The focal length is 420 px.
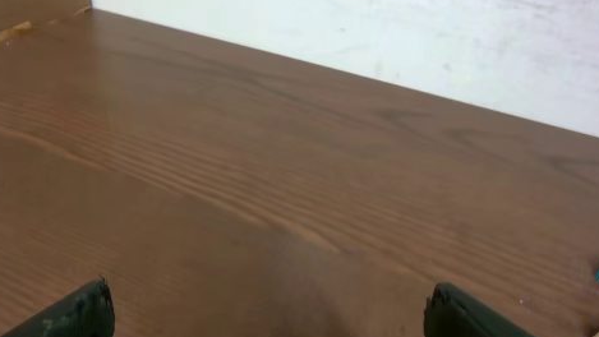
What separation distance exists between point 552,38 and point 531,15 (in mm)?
39

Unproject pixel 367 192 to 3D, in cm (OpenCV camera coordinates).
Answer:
(6.3, 2.2, 40.1)

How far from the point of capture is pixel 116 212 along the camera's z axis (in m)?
0.33

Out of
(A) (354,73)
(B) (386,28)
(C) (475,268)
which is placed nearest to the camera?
(C) (475,268)

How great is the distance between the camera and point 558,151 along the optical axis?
52.5 centimetres

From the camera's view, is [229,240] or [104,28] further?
[104,28]

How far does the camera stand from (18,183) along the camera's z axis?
33.7cm

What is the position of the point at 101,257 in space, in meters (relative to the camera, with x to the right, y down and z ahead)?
(-0.144, 0.064, 0.293)

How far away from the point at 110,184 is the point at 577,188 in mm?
478

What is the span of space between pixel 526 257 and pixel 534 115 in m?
0.29

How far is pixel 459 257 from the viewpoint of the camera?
1.152ft

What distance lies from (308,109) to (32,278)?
34.6cm

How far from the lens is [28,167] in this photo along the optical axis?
35.5 centimetres

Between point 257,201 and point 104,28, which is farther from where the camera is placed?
point 104,28

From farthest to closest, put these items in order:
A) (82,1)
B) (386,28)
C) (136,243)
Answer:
(82,1) > (386,28) > (136,243)

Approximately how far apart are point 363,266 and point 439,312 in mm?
239

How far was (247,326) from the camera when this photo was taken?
269 mm

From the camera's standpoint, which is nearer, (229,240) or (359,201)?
(229,240)

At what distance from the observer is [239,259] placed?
12.29 inches

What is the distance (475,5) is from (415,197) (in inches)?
11.30

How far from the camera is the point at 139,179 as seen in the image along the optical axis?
366 mm

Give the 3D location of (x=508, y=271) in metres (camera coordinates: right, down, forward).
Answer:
(0.168, 0.083, 0.347)

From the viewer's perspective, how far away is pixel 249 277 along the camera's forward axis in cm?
30.1
